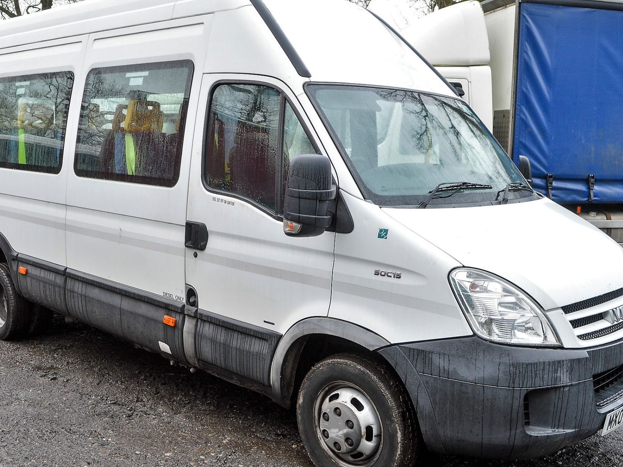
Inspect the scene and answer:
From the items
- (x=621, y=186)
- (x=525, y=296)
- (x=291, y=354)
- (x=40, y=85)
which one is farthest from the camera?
(x=621, y=186)

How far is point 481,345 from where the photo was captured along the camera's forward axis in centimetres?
323

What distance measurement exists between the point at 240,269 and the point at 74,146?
2045 mm

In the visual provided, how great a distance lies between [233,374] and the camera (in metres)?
4.24

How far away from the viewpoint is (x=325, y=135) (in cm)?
375

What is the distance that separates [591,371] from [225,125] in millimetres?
2395

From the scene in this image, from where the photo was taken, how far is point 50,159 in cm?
560

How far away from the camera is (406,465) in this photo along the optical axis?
3546 mm

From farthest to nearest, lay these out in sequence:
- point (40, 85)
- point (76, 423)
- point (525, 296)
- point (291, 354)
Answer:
point (40, 85) → point (76, 423) → point (291, 354) → point (525, 296)

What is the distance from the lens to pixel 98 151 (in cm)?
514

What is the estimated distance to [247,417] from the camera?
474cm

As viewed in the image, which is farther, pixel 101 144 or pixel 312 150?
pixel 101 144

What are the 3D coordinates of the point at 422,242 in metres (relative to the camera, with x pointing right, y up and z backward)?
(0.53, -0.04, -3.39)

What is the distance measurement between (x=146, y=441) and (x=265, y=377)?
95cm

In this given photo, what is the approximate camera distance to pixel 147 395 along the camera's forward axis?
512 centimetres

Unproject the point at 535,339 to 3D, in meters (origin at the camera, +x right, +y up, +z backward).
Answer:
(1.02, -0.48, -3.25)

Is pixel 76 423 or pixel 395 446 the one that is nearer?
pixel 395 446

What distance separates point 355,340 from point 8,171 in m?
3.97

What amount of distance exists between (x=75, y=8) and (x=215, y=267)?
104 inches

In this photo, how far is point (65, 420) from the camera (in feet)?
15.3

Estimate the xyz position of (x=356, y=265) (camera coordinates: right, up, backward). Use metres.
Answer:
(0.23, -0.16, -3.59)

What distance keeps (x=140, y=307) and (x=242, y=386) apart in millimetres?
946
